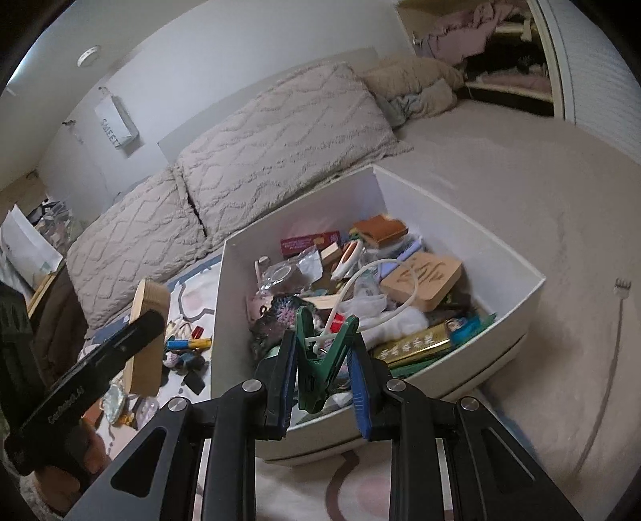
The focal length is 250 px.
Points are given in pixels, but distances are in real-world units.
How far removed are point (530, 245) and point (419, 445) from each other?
352 mm

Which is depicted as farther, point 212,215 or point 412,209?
point 212,215

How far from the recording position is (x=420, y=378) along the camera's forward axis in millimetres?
122

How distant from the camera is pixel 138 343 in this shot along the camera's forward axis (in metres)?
0.121

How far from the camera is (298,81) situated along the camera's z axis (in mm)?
602

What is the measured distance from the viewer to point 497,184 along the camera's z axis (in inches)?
14.57

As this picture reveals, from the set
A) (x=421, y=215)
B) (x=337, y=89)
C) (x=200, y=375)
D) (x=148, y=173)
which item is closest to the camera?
(x=421, y=215)

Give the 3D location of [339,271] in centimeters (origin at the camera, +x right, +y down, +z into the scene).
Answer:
(2.1, -0.5, 29.9)

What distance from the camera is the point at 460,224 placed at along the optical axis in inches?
8.00

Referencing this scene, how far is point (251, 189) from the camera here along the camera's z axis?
2.130ft

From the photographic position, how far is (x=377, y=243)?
0.282 m

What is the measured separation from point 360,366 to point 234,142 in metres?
0.757

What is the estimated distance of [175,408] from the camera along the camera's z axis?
60 mm

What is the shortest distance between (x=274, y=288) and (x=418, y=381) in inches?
8.01

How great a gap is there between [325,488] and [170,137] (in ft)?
4.335

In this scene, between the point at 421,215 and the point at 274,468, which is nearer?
the point at 274,468

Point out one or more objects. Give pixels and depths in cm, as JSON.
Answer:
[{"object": "brown leather pouch", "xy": [380, 231], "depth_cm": 28.4}, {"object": "wooden block", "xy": [426, 279], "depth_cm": 22.9}, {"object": "white box", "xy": [517, 289], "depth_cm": 15.0}, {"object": "gold bar-shaped packet", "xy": [412, 345], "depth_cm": 18.4}, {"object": "green clip", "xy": [318, 363], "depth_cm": 10.9}]

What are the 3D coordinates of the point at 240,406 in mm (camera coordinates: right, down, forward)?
(-26, 41, 66)
